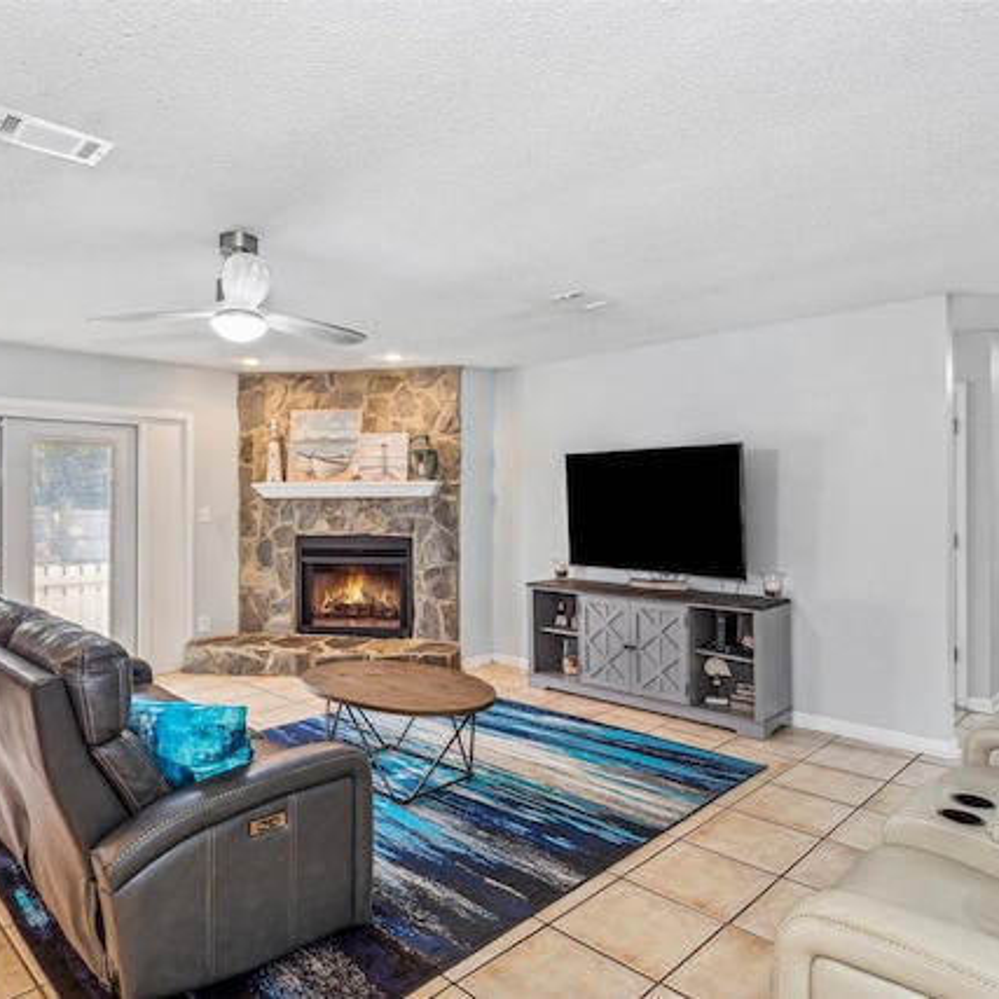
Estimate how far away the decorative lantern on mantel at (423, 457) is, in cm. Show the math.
Edge pixels: (423, 433), (425, 480)
Actual size ~ 36.3 cm
Apparent size = sqrt((425 - 423)**2 + (480 - 433)**2) = 47 px
Focal length ~ 750 px
Depth = focal length * actual size / apparent size = 750 * 36.3 / 47 = 579.3 cm
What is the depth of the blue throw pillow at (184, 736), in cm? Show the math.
Edge pixels: (133, 731), (249, 731)
Actual size ~ 33.6 cm
Apparent size = 249 - 133 = 116 px
Depth = focal length * actual size / apparent size = 750 * 33.6 / 116 = 217.2 cm
